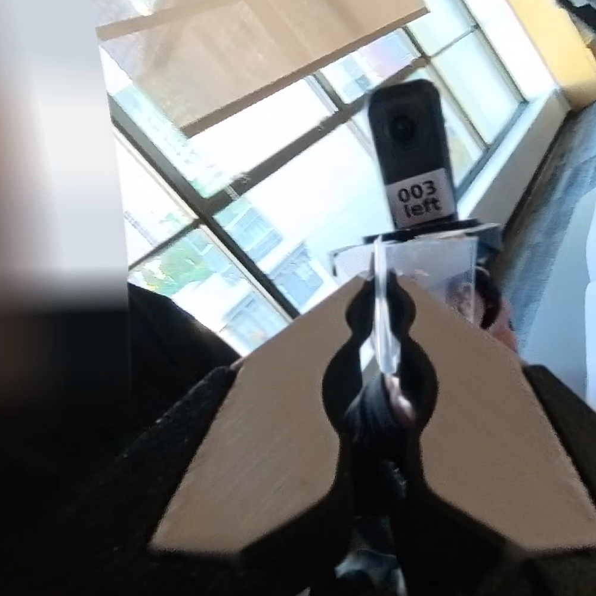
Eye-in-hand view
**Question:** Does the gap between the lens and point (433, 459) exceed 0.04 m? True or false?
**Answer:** True.

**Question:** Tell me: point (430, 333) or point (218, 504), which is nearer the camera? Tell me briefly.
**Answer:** Checking point (430, 333) against point (218, 504), the one with less depth is point (218, 504).

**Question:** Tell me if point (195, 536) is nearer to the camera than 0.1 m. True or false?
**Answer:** True.

